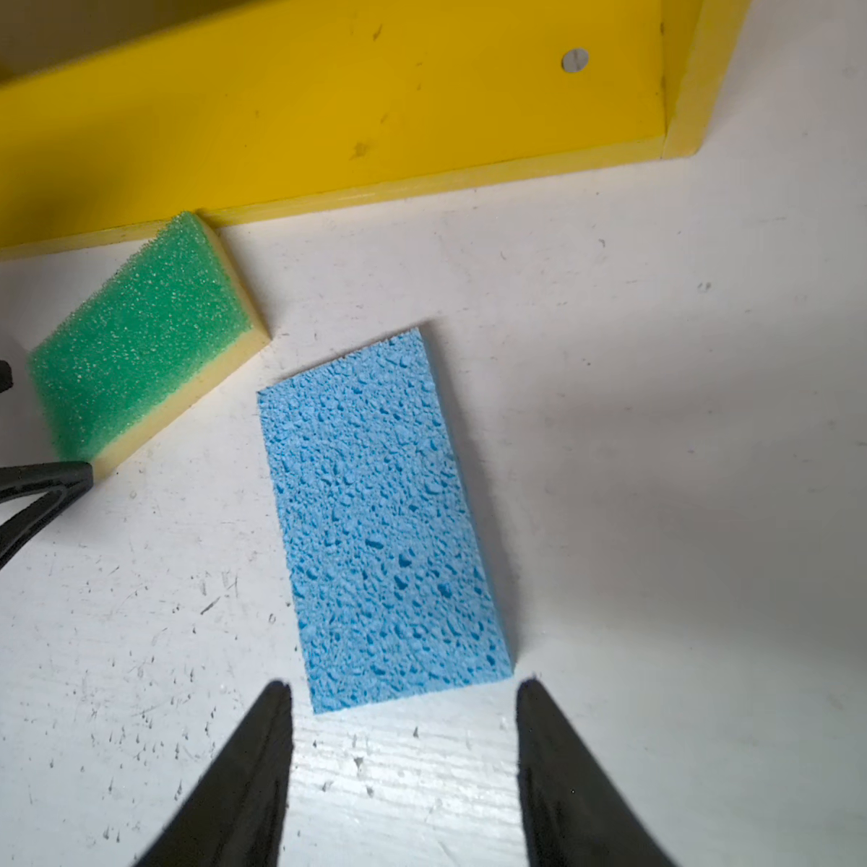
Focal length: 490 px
How far must the jaws travel forward to reach the level of the blue sponge at [372, 517]? Report lengths in mm. No need to be exact.
Answer:
That'd be 87 mm.
In this picture, the blue sponge at [372, 517] is left of the gripper or right?
Answer:
Pretty sure it's left.
